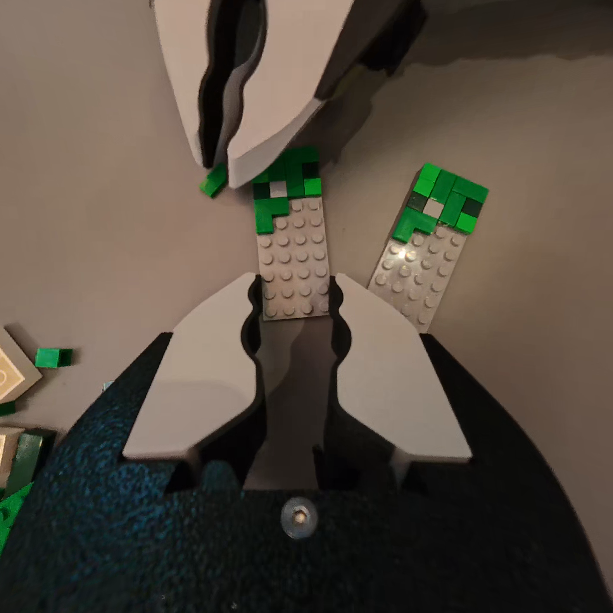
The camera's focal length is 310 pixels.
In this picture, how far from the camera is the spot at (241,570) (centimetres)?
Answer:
4.5 centimetres.
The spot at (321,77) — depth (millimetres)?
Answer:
99 millimetres.
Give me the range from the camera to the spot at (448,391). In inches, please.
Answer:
3.1 inches.
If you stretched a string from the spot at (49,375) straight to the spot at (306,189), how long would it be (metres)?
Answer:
0.146 metres.
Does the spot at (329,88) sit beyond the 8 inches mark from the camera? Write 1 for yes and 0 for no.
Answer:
0
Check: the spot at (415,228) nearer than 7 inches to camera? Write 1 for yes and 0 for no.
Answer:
1
